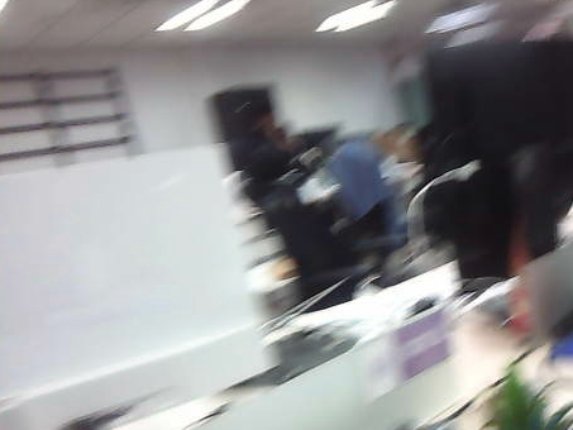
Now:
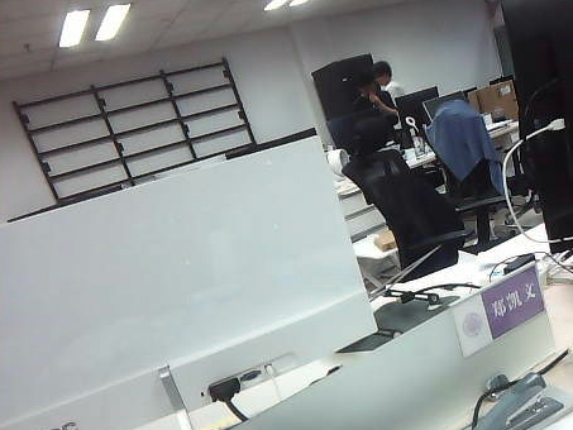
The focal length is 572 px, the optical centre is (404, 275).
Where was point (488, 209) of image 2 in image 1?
[382, 251]
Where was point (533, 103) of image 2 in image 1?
[444, 147]
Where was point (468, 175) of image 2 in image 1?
[366, 214]
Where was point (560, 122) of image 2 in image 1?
[471, 167]
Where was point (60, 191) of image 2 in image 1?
out of view
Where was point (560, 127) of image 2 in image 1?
[468, 174]
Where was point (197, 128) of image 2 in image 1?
[70, 138]
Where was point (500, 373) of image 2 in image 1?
[407, 418]
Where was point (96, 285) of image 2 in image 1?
out of view
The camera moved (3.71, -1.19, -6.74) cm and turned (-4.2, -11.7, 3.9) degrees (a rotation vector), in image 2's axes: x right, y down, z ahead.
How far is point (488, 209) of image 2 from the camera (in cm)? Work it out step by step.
Match in image 1: (382, 251)
Lens distortion: small
With the camera's turn undone = (382, 251) rotated by (4.2, 11.7, -3.9) degrees = (497, 206)
Parallax in x = 497 - 488 = 9 px, too small to triangulate
Depth by eye: about 339.3 cm
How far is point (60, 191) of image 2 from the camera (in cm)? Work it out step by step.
Match in image 1: out of view, so can't triangulate
Depth by eye: about 667.2 cm
